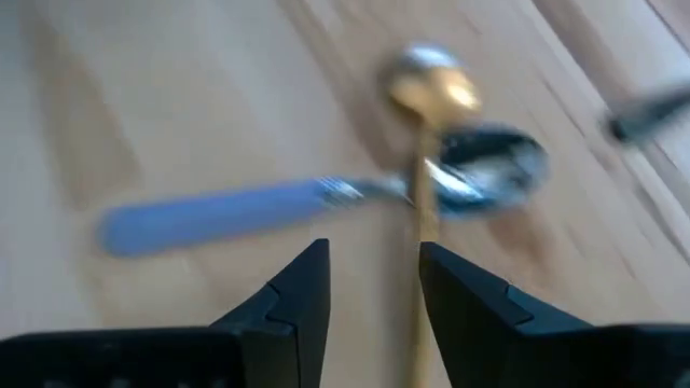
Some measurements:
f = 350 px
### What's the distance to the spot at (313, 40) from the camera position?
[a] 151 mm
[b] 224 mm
a

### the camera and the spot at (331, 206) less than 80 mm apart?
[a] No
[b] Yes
a

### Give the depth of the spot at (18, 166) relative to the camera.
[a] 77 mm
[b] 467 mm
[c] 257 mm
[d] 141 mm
d

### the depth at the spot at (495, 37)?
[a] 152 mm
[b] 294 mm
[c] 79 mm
a

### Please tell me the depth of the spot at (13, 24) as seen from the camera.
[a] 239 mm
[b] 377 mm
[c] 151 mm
c

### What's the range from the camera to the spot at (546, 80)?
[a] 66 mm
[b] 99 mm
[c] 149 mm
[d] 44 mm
c

